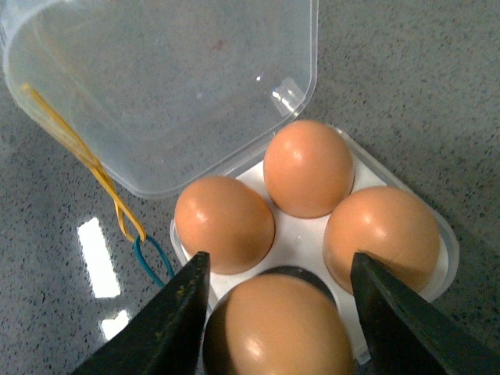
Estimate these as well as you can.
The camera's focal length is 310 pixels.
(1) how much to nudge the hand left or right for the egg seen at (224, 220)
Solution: 1.8 cm left
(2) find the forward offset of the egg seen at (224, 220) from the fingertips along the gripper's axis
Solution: ~2.6 cm
